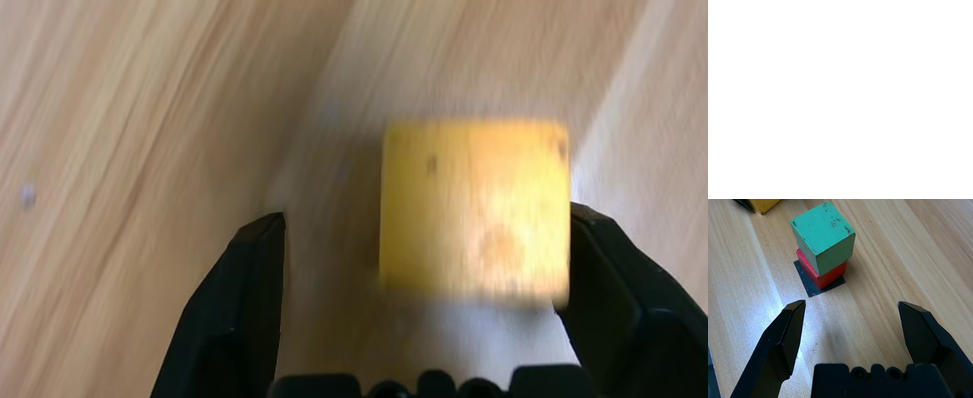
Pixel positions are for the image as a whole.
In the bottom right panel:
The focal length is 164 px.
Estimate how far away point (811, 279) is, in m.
0.206
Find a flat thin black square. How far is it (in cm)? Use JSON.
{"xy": [810, 287], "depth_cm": 20.4}
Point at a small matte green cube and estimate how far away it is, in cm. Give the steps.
Position in the image: (823, 236)
Edges: (808, 210), (841, 262)
Apparent size = sqrt((841 - 808)^2 + (262 - 210)^2) = 62 px
Actual size ≈ 5.5 cm
Distance = focal length * actual size / apparent size = 164 * 5.5 / 62 = 14.5 cm
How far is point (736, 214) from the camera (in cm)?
23.4
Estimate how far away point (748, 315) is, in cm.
19.2
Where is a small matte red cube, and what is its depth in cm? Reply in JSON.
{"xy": [828, 274], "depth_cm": 17.7}
